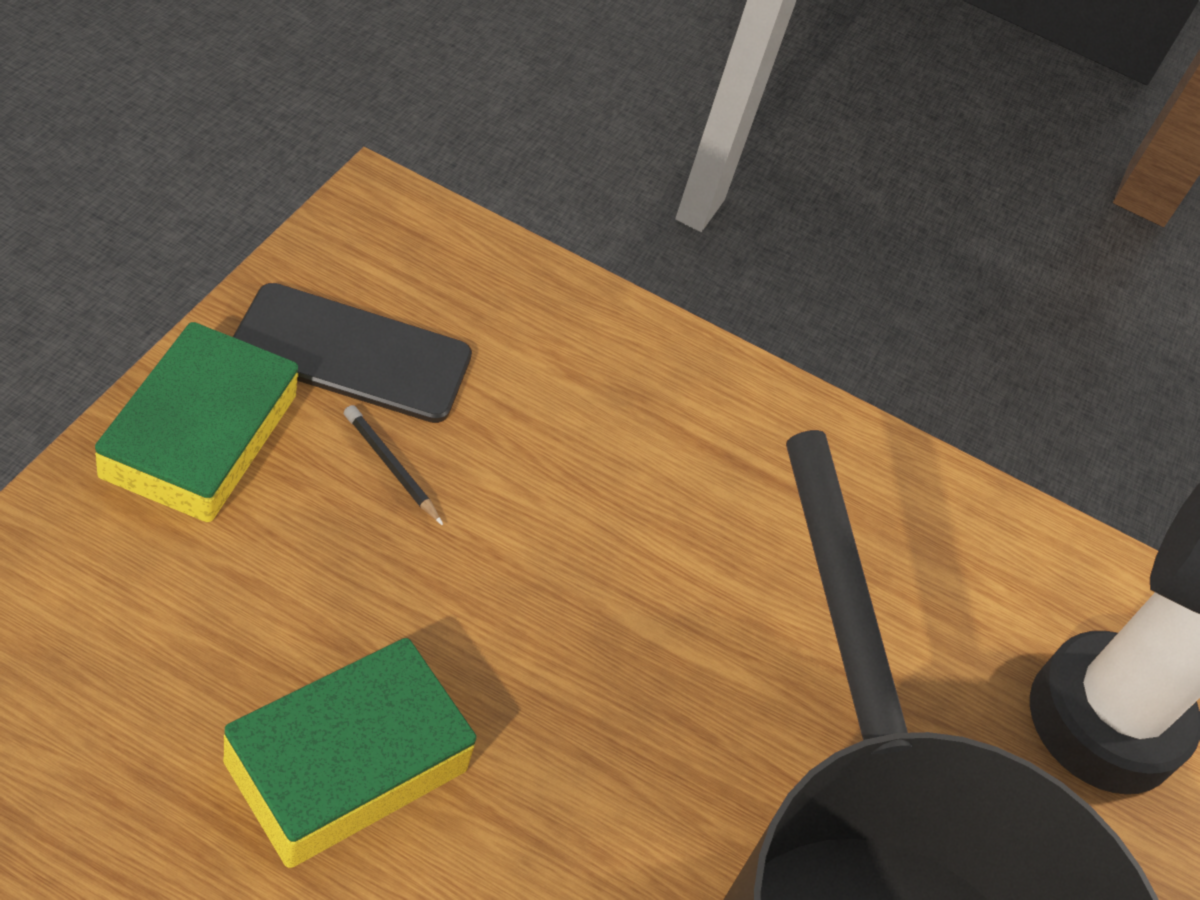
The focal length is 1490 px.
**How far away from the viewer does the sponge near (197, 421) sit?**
Approx. 85.6 cm

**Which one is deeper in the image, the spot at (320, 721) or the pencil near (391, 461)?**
The pencil near (391, 461)

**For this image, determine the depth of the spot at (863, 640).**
Approx. 74.0 cm

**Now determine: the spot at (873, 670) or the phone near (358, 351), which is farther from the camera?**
The phone near (358, 351)

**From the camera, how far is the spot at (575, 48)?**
Approx. 256.5 cm

